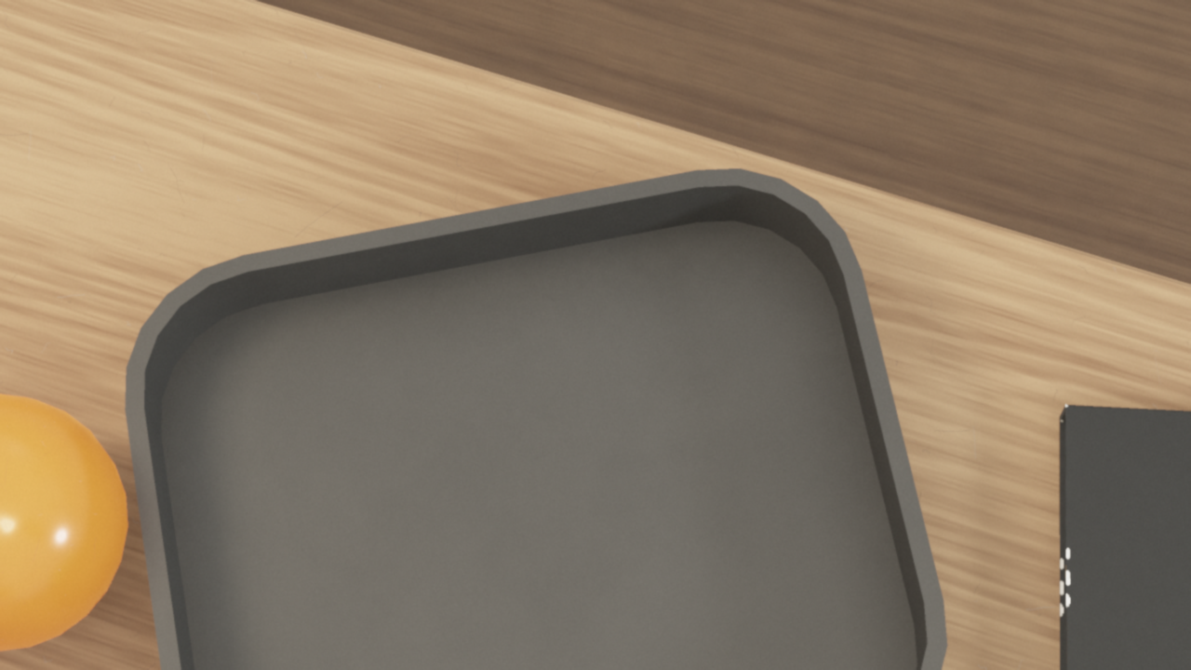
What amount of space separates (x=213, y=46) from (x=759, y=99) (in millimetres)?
1008

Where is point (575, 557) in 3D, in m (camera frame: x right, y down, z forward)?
(-0.006, 0.069, 0.782)

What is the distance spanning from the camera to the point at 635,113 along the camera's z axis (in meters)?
1.819

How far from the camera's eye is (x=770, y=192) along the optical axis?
31.11 inches

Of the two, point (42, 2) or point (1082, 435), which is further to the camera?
point (42, 2)

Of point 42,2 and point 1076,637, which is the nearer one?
point 1076,637

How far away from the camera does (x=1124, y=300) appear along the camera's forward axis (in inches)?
31.91

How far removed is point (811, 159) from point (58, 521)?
113.6cm

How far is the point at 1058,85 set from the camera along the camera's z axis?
182.1cm

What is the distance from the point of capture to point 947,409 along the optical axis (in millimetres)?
799

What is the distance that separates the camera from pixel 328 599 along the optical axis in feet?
2.555

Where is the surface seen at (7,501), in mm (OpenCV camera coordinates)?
(-168, 48, 722)

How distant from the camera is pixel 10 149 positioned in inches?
32.89

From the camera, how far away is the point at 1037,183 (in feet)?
5.890

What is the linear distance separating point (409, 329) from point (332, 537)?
7.2 cm

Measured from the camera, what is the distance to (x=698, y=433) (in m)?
0.795

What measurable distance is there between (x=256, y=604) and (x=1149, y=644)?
0.272 metres

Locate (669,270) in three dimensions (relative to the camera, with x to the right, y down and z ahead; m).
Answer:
(0.024, -0.021, 0.813)

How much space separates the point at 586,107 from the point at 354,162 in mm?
79

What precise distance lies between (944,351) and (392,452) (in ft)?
0.587
